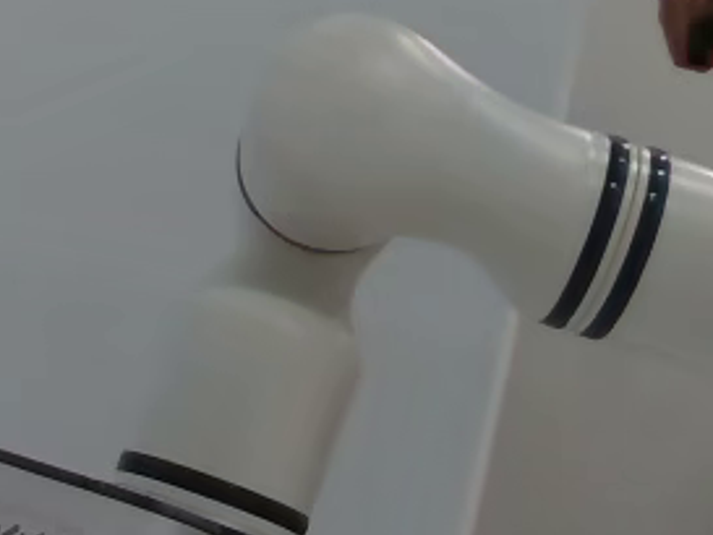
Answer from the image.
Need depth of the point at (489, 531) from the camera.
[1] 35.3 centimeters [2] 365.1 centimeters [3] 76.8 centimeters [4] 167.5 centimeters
[4]
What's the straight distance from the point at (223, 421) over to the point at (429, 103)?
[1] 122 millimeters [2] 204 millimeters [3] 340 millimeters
[1]
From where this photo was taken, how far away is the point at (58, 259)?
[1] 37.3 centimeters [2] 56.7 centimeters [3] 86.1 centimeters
[3]
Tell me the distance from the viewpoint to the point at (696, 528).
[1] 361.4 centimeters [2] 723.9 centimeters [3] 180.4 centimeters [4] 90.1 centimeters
[3]
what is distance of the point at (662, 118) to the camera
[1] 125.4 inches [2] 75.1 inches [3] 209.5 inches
[2]
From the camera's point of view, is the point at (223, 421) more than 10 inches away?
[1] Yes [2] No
[1]
